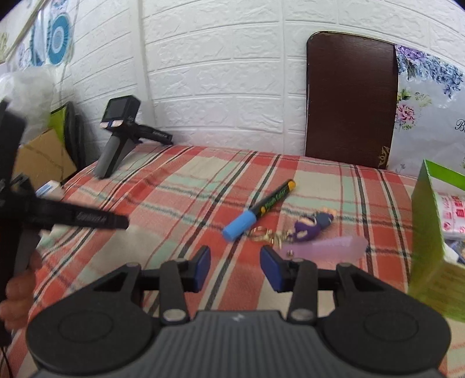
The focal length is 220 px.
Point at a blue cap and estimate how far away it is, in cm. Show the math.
Pixel: (247, 218)
Edges: (224, 238), (254, 214)
Size in the image = √((254 − 224)² + (238 − 214)²) = 38 px
Actual size ≈ 4.3 cm
Depth = focal length × actual size / size in the image = 220 × 4.3 / 38 = 24.9 cm
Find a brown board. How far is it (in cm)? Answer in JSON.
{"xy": [351, 71], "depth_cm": 28.7}
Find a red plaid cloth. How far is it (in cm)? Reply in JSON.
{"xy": [178, 194], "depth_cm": 30.7}
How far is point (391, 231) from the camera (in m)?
0.216
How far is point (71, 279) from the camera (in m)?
0.183
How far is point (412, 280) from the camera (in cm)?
15.2
